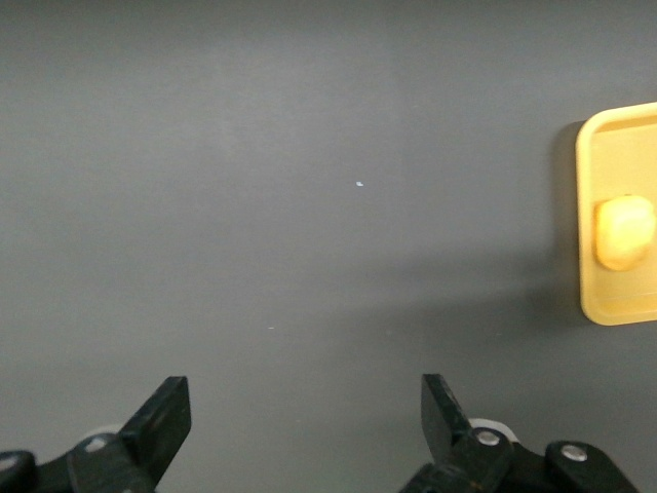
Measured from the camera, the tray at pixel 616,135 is 48 cm away.
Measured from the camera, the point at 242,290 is 53 cm away.
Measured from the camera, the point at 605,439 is 55 cm away.
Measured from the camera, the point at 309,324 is 53 cm away.
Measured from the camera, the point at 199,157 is 50 cm away.
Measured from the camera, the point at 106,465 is 9 cm away.
